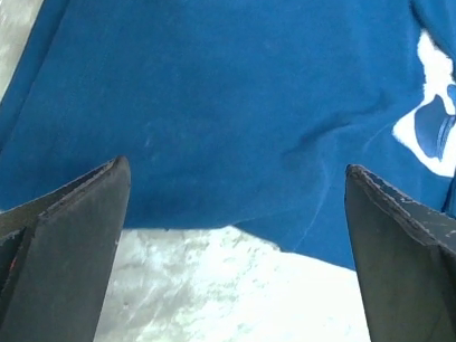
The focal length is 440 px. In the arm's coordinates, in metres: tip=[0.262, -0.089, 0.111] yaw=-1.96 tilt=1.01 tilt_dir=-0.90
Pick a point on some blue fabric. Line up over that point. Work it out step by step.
Blue fabric: pixel (240, 2)
Going straight down, the gripper lands at: (129, 145)
Offset right in the image ≈ 0.067 m
Offset up in the image ≈ 0.081 m
Image right, in the arm's axes = (cos(yaw), sin(yaw)) = (cos(-1.96), sin(-1.96)) = (-0.379, -0.925)
Image up, in the arm's axes = (-sin(yaw), cos(yaw)) = (0.925, -0.379)
Move = offset right * image right + offset up * image up = 0.067 * (-0.379, -0.925) + 0.081 * (0.925, -0.379) = (0.050, -0.093) m
New position = tip + move = (0.262, -0.089) + (0.050, -0.093) = (0.312, -0.182) m
Distance to move = sqrt(0.050^2 + (-0.093)^2) = 0.106 m
Lined up to begin with (within 0.02 m)? 0.106 >= 0.02, so no
